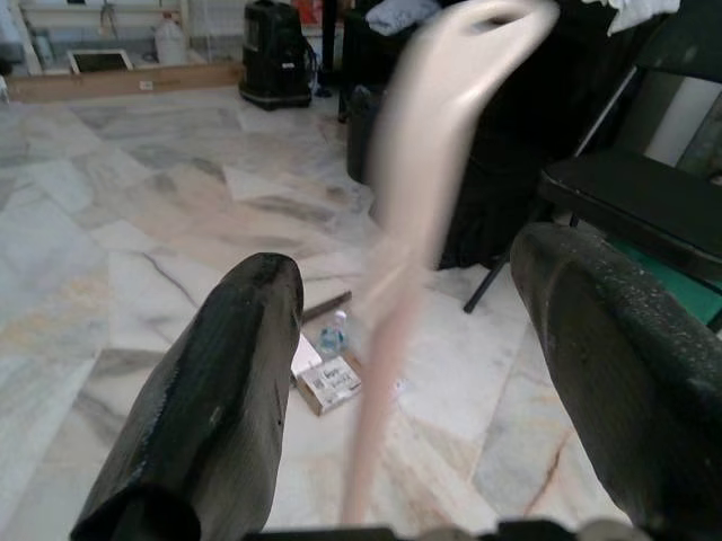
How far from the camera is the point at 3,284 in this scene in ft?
3.339

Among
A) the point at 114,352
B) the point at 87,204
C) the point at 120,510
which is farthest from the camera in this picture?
the point at 87,204

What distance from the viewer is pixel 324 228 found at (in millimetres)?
1318

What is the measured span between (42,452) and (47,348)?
0.743 ft

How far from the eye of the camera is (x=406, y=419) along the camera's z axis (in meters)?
0.850

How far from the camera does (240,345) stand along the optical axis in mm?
68

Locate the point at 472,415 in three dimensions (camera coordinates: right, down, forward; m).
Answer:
(0.212, 0.296, 0.874)

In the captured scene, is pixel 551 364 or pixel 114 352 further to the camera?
pixel 114 352

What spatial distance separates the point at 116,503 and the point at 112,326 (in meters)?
1.021

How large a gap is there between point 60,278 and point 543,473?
1.094m

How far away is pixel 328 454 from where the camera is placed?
0.785 m

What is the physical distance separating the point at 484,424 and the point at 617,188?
50.4 centimetres

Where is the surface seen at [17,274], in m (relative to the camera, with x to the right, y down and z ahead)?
(-0.790, 0.032, 1.047)

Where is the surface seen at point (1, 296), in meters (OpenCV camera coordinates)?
(-0.780, 0.079, 0.988)

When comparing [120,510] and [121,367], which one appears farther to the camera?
[121,367]

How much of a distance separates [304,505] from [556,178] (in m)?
0.722

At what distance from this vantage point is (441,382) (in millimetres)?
923

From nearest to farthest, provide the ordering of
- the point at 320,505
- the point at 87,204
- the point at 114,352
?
the point at 320,505
the point at 114,352
the point at 87,204

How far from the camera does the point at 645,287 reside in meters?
0.068

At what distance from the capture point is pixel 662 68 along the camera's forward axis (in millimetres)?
929

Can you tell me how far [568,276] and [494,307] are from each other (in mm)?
1087

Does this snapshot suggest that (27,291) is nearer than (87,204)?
Yes

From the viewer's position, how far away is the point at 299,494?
73.1cm
